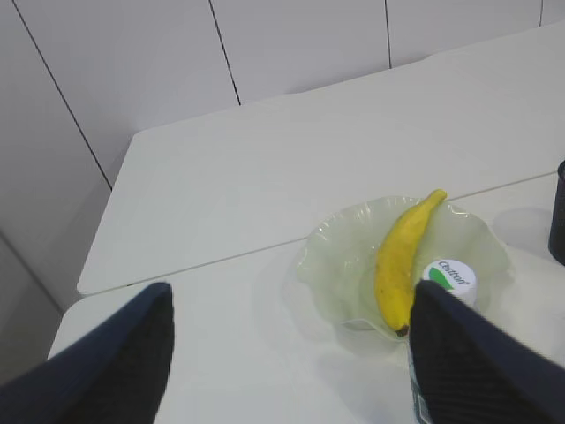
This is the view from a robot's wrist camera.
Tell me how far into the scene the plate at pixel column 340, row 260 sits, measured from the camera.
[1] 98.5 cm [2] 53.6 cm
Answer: [2]
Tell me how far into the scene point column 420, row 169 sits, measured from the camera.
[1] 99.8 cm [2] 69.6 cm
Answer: [2]
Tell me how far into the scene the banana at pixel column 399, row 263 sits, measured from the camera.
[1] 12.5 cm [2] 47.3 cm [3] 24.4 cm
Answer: [2]
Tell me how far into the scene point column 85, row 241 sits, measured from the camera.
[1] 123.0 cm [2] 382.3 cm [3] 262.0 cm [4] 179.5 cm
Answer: [1]
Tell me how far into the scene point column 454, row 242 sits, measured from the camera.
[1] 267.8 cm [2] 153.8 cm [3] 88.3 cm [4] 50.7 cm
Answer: [4]
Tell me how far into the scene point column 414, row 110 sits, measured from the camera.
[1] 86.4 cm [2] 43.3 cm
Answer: [1]
